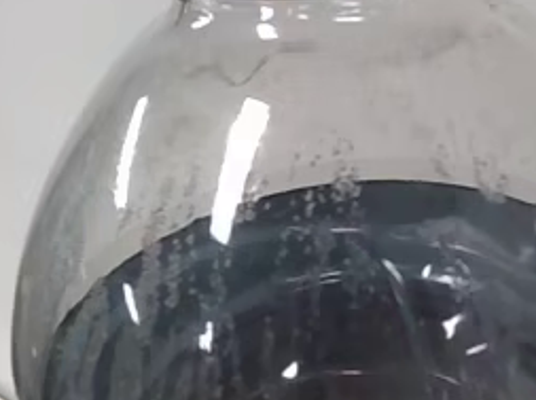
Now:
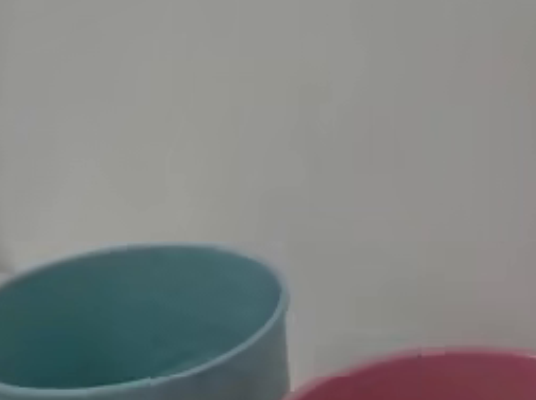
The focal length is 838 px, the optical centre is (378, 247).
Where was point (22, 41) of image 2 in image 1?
out of view
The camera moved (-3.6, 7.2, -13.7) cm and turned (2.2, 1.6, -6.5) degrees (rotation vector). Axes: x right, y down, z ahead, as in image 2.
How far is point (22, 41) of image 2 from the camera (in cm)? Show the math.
In image 1: out of view, so can't triangulate
Depth ≈ 76.8 cm
